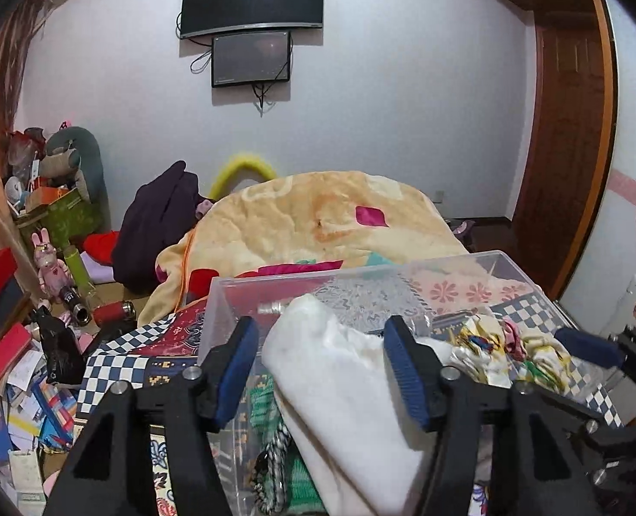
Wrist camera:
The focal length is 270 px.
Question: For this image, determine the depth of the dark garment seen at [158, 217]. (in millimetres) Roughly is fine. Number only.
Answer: 641

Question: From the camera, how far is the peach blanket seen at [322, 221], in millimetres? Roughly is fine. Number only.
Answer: 663

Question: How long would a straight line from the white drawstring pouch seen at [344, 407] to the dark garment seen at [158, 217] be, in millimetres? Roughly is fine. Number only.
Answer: 738

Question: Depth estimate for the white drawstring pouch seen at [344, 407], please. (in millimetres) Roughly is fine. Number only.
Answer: 86

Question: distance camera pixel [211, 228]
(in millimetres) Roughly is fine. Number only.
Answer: 650

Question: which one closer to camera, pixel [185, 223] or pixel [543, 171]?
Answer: pixel [185, 223]

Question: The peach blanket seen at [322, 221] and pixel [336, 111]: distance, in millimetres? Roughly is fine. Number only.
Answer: 957

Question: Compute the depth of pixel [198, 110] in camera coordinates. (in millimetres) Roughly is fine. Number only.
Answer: 1142

